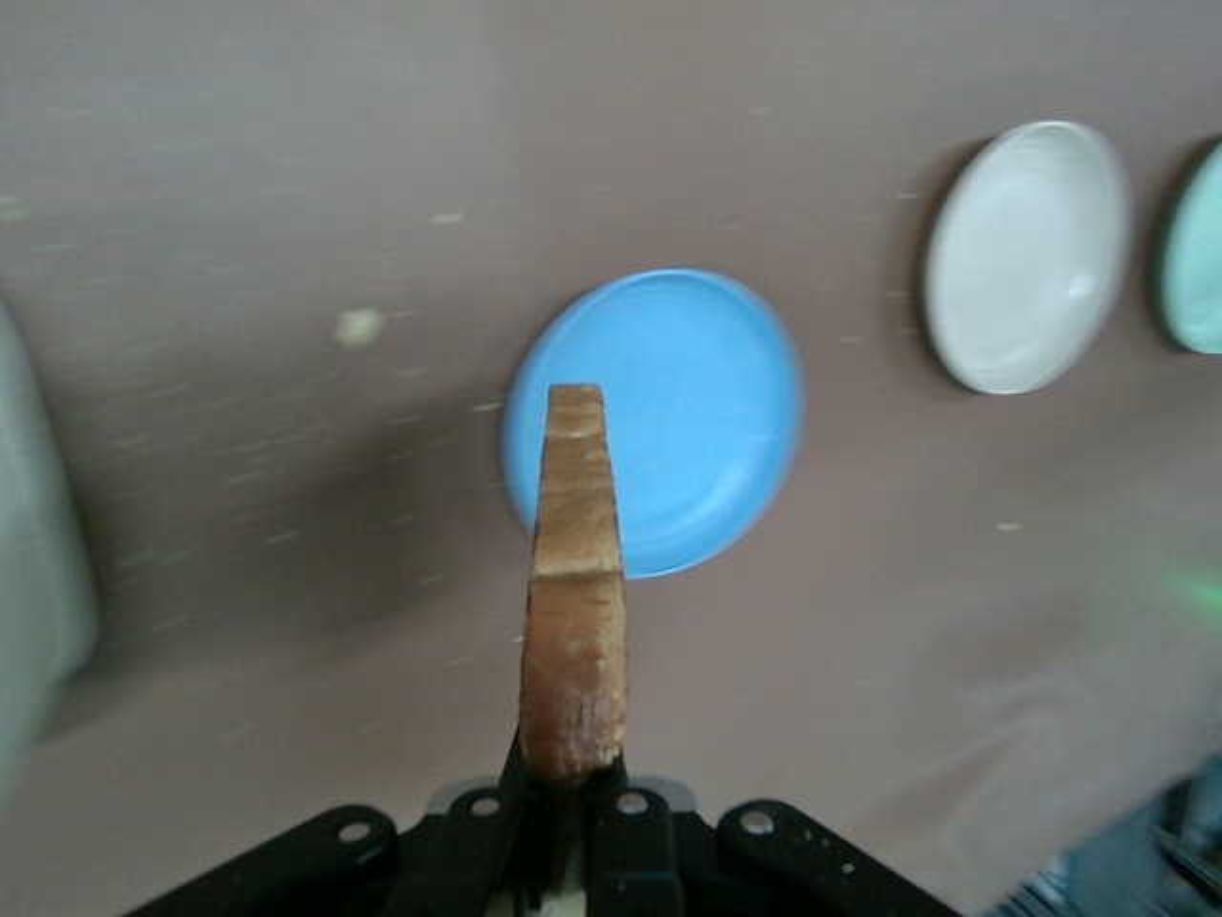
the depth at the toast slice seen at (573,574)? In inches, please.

Approximately 5.3 in.

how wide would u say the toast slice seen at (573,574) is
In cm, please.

Approximately 1.7 cm.

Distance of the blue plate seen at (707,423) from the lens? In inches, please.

Approximately 19.7 in.

